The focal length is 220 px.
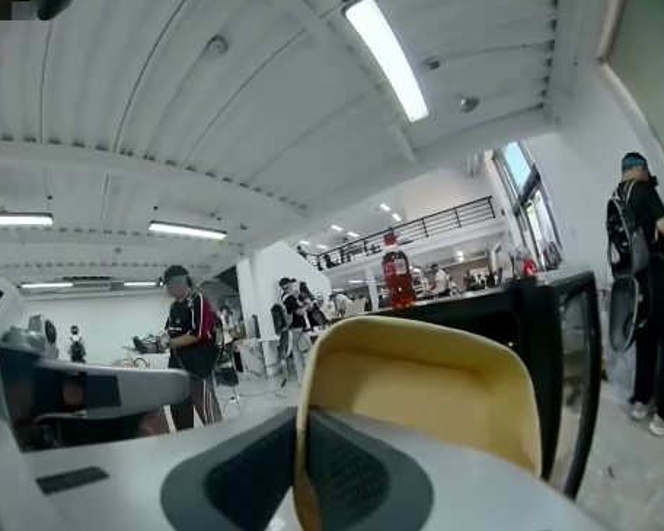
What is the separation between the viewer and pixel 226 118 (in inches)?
64.45

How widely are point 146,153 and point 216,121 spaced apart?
2.525 feet

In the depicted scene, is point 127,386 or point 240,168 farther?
point 240,168

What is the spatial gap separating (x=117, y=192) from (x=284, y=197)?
219.4cm

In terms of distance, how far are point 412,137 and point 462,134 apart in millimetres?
644

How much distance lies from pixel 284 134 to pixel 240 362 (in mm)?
3969

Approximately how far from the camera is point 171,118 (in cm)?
140.2

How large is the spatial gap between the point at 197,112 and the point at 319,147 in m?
1.29

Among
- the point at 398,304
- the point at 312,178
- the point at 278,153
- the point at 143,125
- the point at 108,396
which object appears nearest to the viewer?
the point at 108,396

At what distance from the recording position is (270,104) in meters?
1.65

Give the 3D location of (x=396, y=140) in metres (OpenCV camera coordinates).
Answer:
(0.703, -1.335, 2.231)

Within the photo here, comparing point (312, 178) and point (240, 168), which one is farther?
point (312, 178)

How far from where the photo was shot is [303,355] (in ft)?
10.14

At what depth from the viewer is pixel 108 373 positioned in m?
0.09

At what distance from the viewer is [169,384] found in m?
0.12

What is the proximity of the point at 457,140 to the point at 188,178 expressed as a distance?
10.294 ft

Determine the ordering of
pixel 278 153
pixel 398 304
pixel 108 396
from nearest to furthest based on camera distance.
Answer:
pixel 108 396
pixel 398 304
pixel 278 153

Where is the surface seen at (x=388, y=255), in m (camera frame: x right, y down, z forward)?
(0.124, -0.024, 0.488)

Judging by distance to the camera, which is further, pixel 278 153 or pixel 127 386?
pixel 278 153

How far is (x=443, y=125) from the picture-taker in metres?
2.29

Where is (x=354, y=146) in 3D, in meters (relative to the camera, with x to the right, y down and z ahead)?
(0.280, -1.377, 2.453)

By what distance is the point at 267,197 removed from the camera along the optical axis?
297.5 centimetres

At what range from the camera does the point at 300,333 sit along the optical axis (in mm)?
3119
